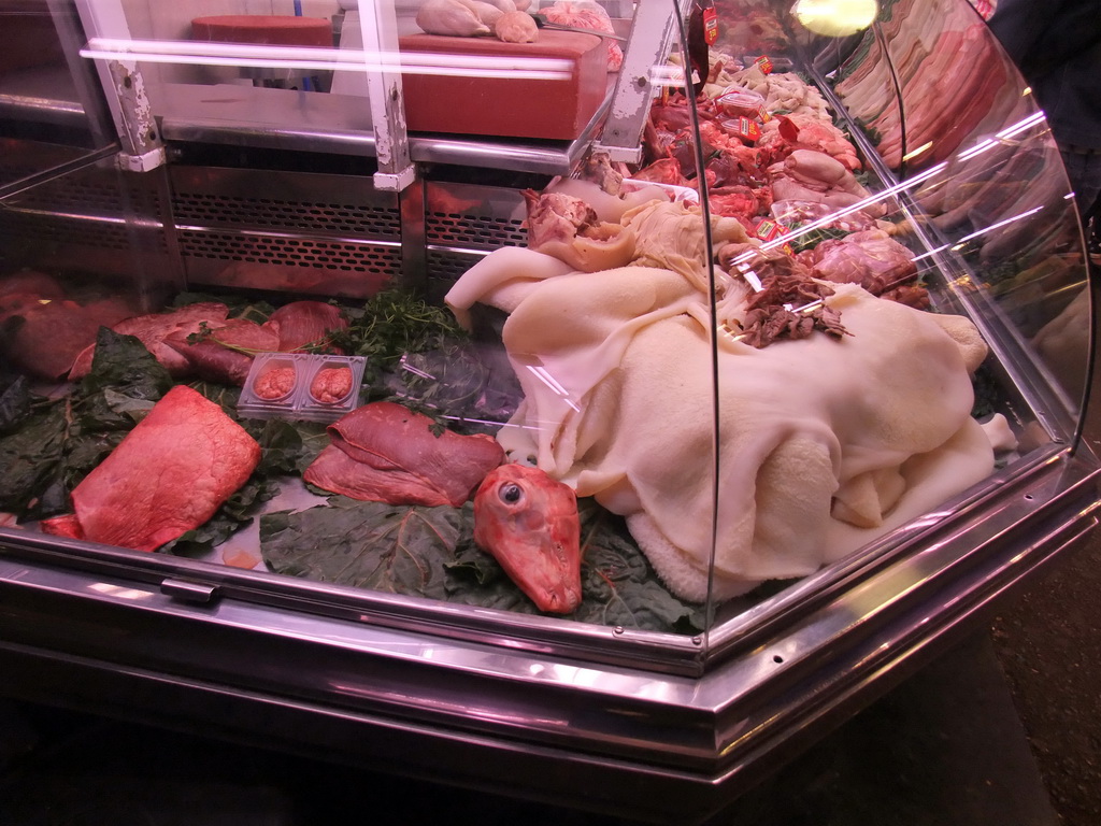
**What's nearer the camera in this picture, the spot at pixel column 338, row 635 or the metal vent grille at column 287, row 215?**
spot at pixel column 338, row 635

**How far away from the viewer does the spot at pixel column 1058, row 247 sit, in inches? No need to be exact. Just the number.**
53

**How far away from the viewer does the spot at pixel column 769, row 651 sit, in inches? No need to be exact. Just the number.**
40

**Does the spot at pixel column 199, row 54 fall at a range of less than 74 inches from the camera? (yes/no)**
yes

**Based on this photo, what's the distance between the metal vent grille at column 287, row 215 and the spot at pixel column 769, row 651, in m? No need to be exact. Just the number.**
1.19

